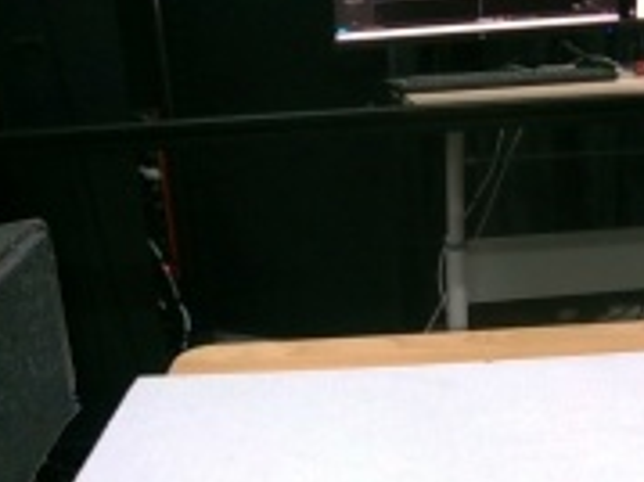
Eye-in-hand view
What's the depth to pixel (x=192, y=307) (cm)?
232.2 cm
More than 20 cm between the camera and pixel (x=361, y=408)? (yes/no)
yes
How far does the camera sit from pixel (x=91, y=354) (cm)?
164.9 cm
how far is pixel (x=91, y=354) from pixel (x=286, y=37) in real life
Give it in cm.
94.2 cm
